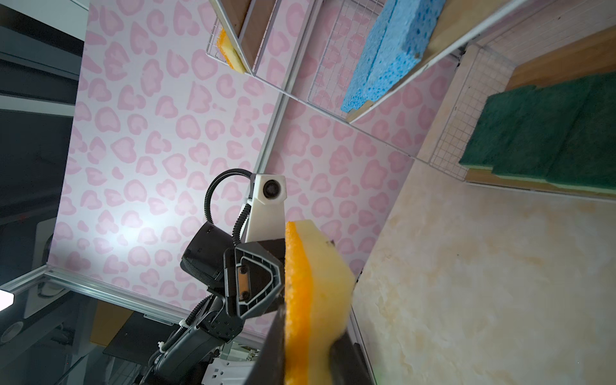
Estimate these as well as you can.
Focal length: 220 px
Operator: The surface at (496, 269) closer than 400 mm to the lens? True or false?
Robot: True
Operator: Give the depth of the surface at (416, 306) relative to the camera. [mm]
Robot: Estimated at 400 mm.
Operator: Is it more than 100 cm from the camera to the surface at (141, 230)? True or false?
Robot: False
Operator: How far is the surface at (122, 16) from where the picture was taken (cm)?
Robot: Its depth is about 57.0 cm.
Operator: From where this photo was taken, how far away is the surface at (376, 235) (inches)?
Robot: 28.2 in, roughly.
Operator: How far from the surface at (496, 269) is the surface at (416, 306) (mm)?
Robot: I'd say 157 mm.
